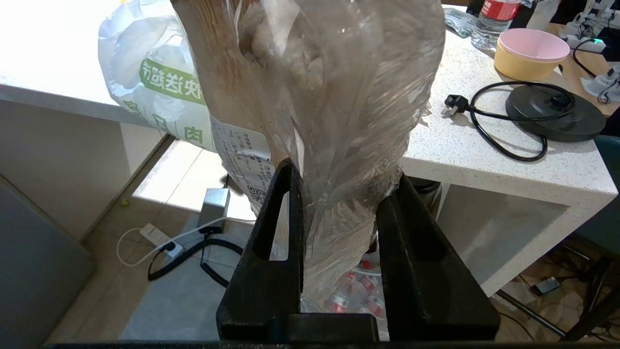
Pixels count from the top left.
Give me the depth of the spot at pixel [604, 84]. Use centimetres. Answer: That's 87.3 centimetres.
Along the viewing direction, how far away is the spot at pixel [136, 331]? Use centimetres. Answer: About 102.2 centimetres.
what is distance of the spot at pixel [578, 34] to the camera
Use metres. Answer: Estimated at 1.078 metres.
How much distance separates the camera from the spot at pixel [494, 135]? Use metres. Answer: The camera is 0.473 metres from the spot at pixel [494, 135].
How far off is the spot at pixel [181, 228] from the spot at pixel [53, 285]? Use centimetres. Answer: Roughly 43.4 centimetres in a straight line.
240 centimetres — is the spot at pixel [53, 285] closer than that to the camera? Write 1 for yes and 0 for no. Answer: 1
